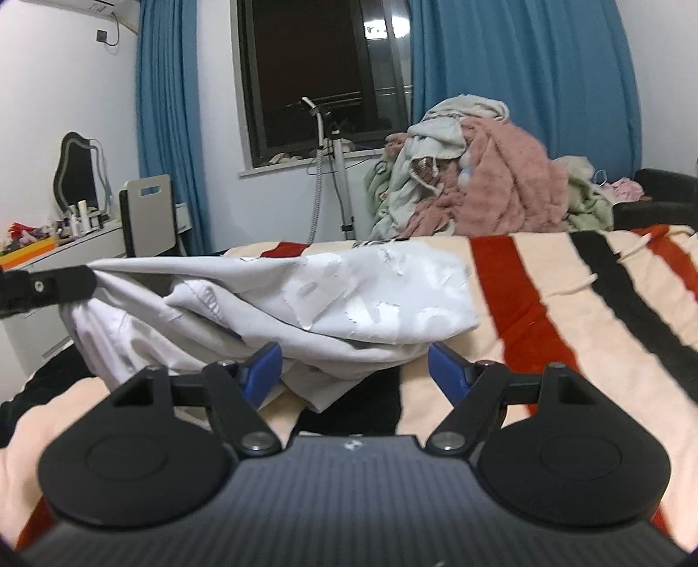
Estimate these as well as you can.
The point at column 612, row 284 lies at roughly 379 millimetres from the camera.
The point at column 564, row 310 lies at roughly 354 millimetres from the camera.
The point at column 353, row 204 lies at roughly 1549 millimetres from the camera.
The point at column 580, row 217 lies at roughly 1025 millimetres from the camera.
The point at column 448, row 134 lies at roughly 1093 millimetres from the camera.
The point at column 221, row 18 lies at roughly 1390 millimetres from the camera.
